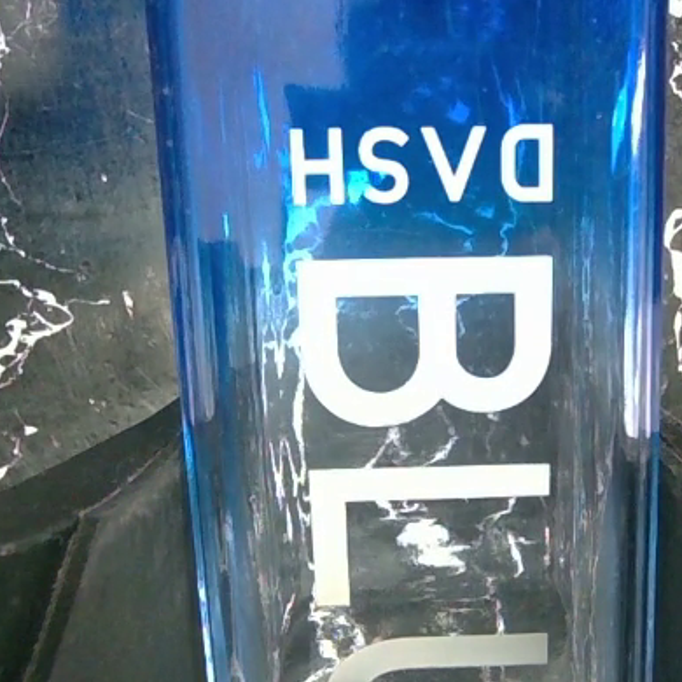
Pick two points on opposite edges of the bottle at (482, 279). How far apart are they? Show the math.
Real span ~ 5.7 cm
Edges: (172, 279), (658, 279)
Span in the image = 658 - 172 = 486 px
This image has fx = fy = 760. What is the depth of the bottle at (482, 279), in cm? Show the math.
Depth = focal length * real span / span in the image = 760 * 5.7 / 486 = 8.9 cm
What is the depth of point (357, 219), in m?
0.085
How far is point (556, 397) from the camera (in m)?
0.089
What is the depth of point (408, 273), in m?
0.086
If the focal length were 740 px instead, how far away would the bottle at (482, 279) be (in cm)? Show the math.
Depth = focal length * real span / span in the image = 740 * 5.7 / 486 = 8.7 cm
